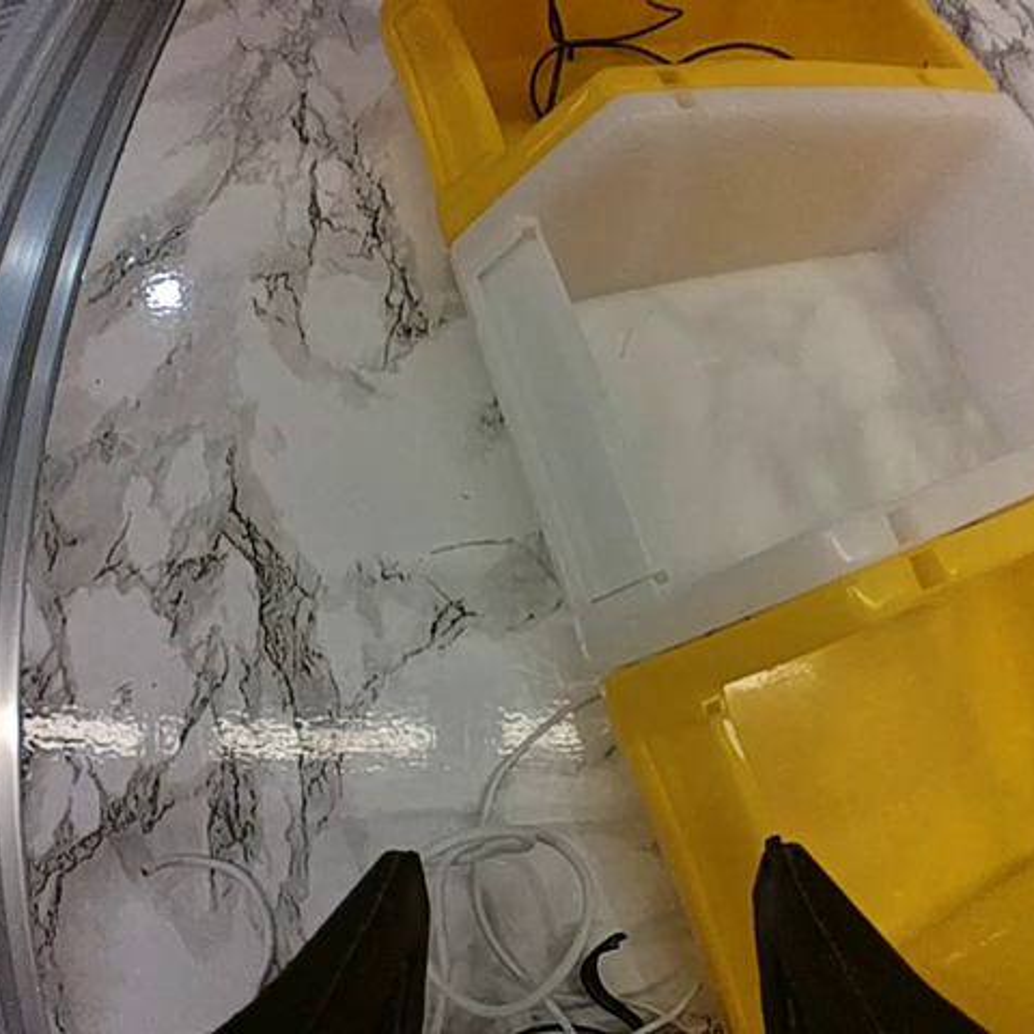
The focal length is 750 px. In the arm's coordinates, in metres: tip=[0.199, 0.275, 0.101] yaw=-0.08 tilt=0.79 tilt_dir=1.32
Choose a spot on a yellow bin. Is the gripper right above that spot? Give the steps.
Yellow bin: at (1019, 731)
Spot straight below the gripper: (532, 827)
Gap right in the image ~ 0.155 m
Gap up in the image ~ 0.016 m
Image right, in the arm's axes = (cos(yaw), sin(yaw)) = (cos(-0.08), sin(-0.08)) = (0.997, -0.080)
Image up, in the arm's axes = (-sin(yaw), cos(yaw)) = (0.080, 0.997)
Move = gap right * image right + gap up * image up = 0.155 * (0.997, -0.080) + 0.016 * (0.080, 0.997) = (0.156, 0.004) m
New position = tip + move = (0.199, 0.275) + (0.156, 0.004) = (0.355, 0.279) m
Distance to move = sqrt(0.156**2 + 0.004**2) = 0.156 m
Lined up (within 0.02 m)? 0.156 >= 0.02, so no
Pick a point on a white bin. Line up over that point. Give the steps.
White bin: at (800, 332)
Spot straight below the gripper: (532, 827)
Gap right in the image ~ 0.087 m
Gap up in the image ~ 0.150 m
Image right, in the arm's axes = (cos(yaw), sin(yaw)) = (cos(-0.08), sin(-0.08)) = (0.997, -0.080)
Image up, in the arm's axes = (-sin(yaw), cos(yaw)) = (0.080, 0.997)
Move = gap right * image right + gap up * image up = 0.087 * (0.997, -0.080) + 0.150 * (0.080, 0.997) = (0.099, 0.143) m
New position = tip + move = (0.199, 0.275) + (0.099, 0.143) = (0.298, 0.418) m
Distance to move = sqrt(0.099**2 + 0.143**2) = 0.174 m
Lined up to begin with (within 0.02 m)? 0.174 >= 0.02, so no
